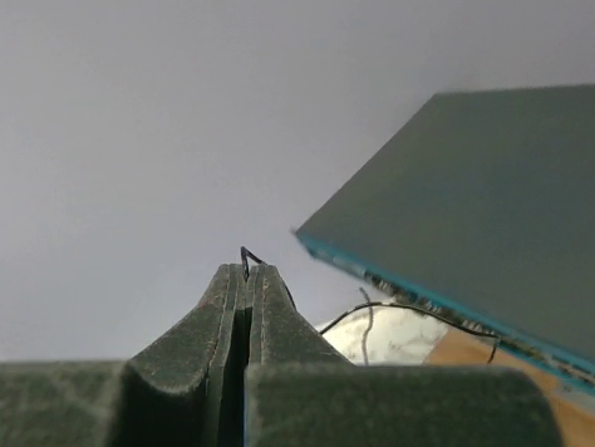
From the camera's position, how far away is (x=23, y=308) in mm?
900

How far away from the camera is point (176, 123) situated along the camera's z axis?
2.318 feet

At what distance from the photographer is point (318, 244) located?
0.584m

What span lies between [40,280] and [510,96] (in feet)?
2.640

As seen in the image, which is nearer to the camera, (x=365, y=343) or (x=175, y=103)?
(x=175, y=103)

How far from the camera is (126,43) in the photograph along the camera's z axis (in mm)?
640

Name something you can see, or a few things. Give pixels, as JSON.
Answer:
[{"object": "thin dark cable", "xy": [246, 255]}]

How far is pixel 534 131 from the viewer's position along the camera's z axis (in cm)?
50.3

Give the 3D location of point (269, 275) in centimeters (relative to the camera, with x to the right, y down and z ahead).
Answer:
(-0.7, 1.4, 12.9)

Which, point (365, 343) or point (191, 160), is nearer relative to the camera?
point (191, 160)

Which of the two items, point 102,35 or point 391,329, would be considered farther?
point 391,329

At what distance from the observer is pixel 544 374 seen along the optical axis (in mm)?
635

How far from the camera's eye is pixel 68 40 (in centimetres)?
63.3

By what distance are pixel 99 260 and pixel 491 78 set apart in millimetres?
683

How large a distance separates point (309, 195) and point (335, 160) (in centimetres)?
7.2

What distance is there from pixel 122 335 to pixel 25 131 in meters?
0.436

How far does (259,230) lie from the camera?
816mm

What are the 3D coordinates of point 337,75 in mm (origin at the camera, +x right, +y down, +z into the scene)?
(54, -203, 676)
